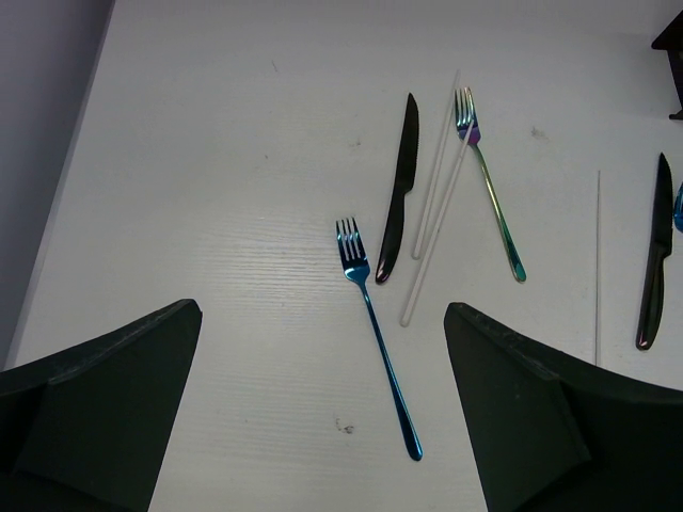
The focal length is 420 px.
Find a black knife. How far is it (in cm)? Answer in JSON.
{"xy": [397, 192], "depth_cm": 40.8}
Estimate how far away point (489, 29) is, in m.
0.48
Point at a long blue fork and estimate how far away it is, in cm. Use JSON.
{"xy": [375, 331], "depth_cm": 36.7}
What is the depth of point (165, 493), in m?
0.32
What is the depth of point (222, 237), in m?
0.39
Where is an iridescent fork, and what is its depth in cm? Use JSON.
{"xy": [489, 180], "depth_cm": 41.7}
